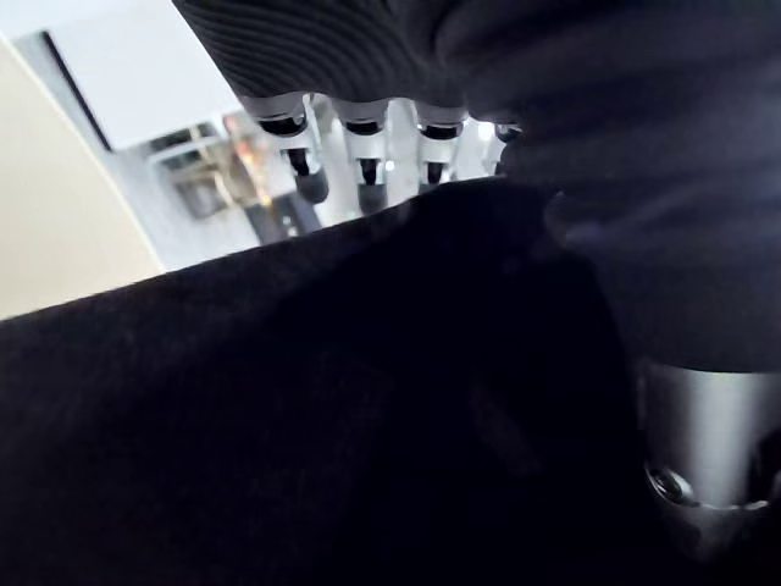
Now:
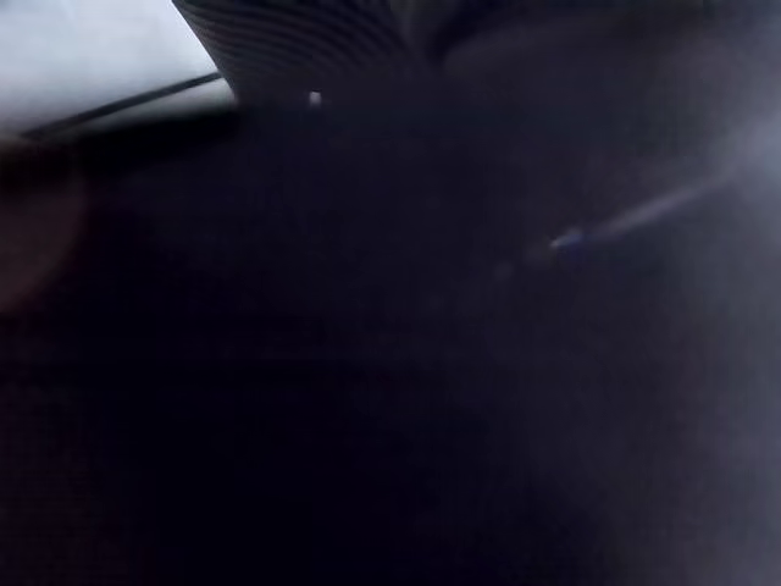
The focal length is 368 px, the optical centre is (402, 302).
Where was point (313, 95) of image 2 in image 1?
out of view
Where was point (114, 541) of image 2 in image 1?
on the gripper
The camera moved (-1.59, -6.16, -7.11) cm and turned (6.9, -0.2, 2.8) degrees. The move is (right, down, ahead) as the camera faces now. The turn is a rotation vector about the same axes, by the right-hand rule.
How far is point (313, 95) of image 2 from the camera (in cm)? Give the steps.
Match in image 1: out of view, so can't triangulate
Estimated depth ≈ 12.4 cm
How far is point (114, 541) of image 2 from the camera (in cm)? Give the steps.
Match in image 1: it moves with the camera, so can't triangulate
Estimated depth ≈ 6.2 cm
